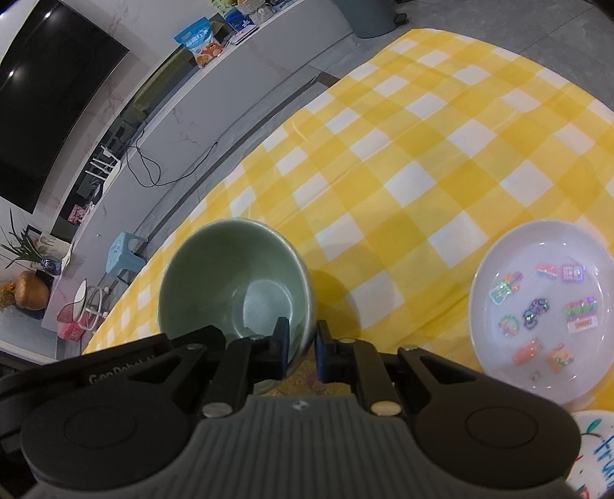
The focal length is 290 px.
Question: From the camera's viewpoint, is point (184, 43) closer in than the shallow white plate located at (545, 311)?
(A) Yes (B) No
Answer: (B)

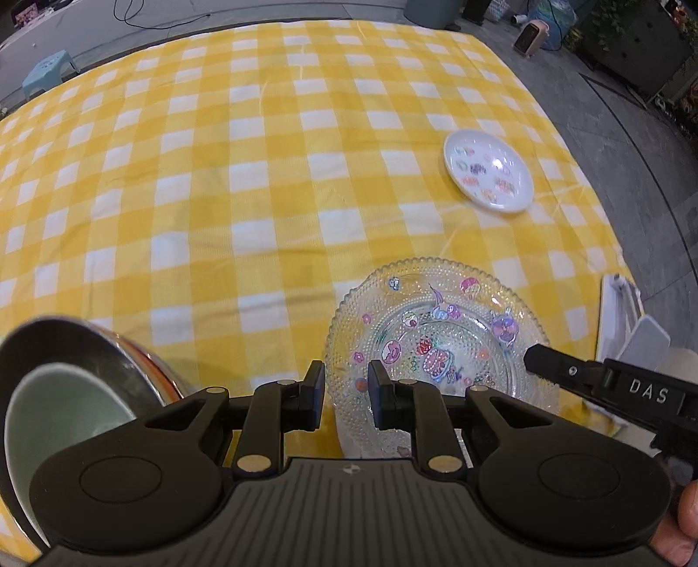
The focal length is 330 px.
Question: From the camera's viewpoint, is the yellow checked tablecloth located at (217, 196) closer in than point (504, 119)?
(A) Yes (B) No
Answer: (A)

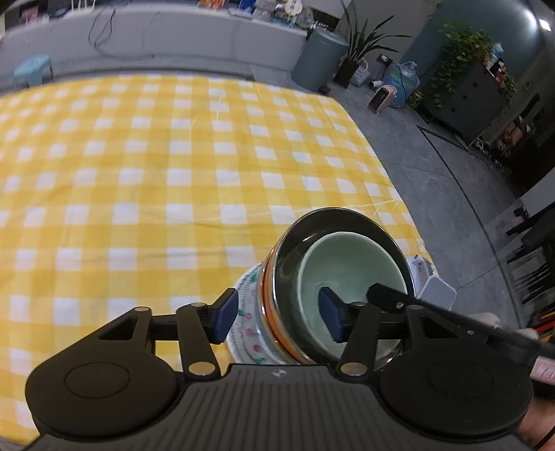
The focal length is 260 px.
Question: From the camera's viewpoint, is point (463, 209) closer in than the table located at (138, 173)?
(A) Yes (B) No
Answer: (B)

